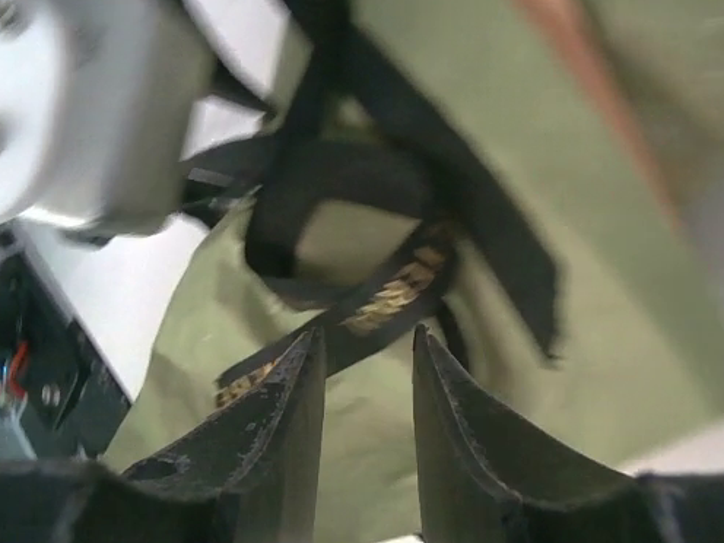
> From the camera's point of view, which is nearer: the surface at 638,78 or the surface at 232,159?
the surface at 638,78
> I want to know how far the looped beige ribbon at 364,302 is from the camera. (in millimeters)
not in frame
